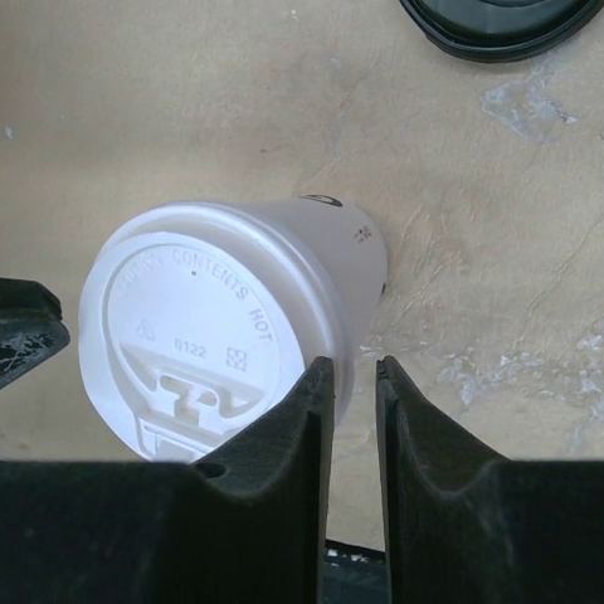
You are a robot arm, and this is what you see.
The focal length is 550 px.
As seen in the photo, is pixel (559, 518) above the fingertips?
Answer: No.
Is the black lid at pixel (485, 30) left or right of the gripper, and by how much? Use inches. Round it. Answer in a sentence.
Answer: Taken left-right from the claw, the black lid at pixel (485, 30) is located 2in right.
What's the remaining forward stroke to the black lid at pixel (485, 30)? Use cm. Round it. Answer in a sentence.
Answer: Projected onto the approach axis, the distance from the fingertips to the black lid at pixel (485, 30) comes to 12cm.
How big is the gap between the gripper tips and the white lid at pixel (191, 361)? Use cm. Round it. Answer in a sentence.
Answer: From the fingertips, the distance to the white lid at pixel (191, 361) comes to 5cm.
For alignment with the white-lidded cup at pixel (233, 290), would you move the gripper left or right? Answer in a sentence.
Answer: The side of the gripper that the white-lidded cup at pixel (233, 290) is on is the left.
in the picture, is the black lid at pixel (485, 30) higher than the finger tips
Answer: Yes.
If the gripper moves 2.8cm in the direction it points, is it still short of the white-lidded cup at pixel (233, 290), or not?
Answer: No.
